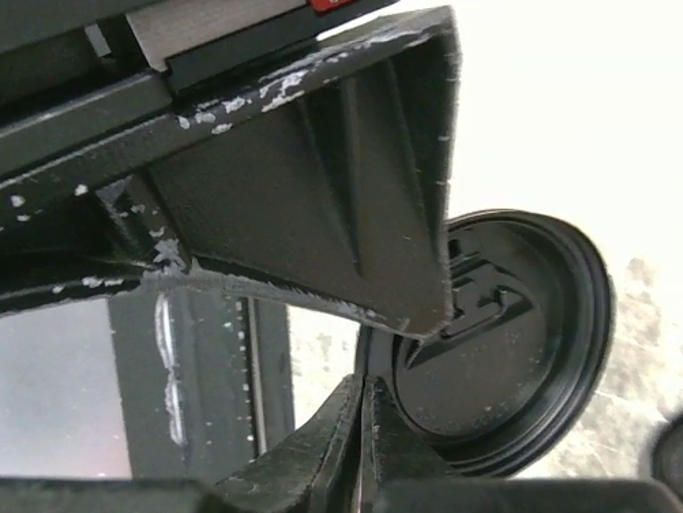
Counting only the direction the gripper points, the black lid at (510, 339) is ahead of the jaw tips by 2.2 cm.
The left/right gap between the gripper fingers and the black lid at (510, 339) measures 4.5 cm right.
